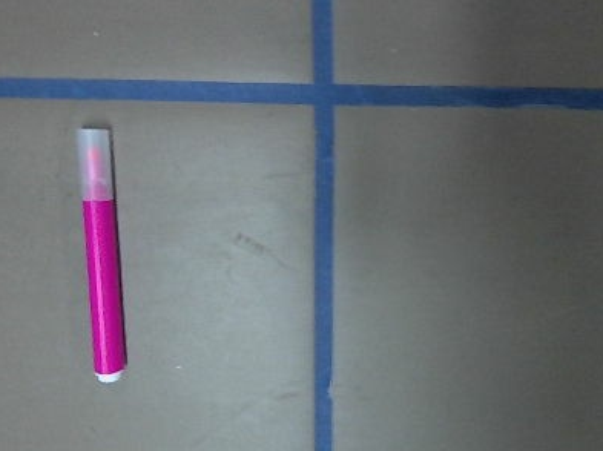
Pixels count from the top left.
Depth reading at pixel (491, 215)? 35.3 cm
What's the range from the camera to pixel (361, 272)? 36.4 cm
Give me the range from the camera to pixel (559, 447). 37.1 cm
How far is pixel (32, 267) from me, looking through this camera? 38.2 cm
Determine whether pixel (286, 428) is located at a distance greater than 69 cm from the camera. No
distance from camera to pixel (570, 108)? 34.0 cm
